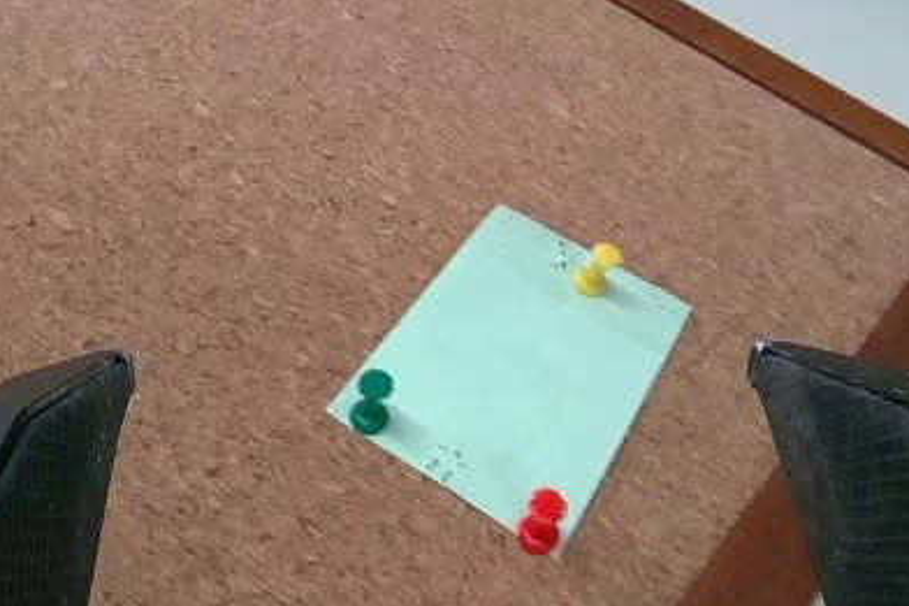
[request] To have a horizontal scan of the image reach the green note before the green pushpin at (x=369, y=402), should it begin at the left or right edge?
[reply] Right.
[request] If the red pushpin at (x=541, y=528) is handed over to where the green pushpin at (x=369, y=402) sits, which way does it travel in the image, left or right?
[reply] Left.
